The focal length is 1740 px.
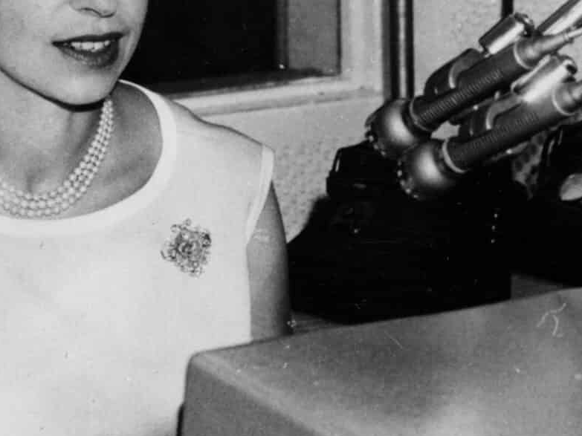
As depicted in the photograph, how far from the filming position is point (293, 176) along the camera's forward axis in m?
2.91

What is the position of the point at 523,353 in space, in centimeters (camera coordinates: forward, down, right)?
(83, 6, 11)

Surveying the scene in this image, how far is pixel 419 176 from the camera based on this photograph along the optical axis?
918 millimetres

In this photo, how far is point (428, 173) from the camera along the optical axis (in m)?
0.91

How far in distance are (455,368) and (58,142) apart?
1150 mm

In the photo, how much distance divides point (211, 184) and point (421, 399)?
1.20m

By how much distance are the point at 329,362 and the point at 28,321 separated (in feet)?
3.49

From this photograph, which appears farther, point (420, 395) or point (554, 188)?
point (554, 188)

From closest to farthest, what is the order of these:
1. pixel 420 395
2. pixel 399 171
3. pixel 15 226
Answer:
pixel 420 395 < pixel 399 171 < pixel 15 226

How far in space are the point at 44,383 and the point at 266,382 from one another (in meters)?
1.07

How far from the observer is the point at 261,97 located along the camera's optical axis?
2.90m

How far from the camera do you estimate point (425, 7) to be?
2.97 metres

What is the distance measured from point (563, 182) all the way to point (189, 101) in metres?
0.73

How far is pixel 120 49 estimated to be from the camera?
6.14ft

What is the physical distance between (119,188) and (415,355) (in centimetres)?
113

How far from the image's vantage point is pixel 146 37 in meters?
3.08

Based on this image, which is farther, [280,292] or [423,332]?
[280,292]

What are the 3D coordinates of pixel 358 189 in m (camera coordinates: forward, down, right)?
(2.52, -0.04, 0.10)

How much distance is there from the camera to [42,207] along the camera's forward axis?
74.2 inches

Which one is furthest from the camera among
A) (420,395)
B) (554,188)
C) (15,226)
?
(554,188)

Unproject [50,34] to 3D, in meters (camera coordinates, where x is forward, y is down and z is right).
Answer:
(1.85, -0.19, -0.25)

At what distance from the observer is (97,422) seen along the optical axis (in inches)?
74.4

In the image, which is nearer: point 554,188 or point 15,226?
point 15,226
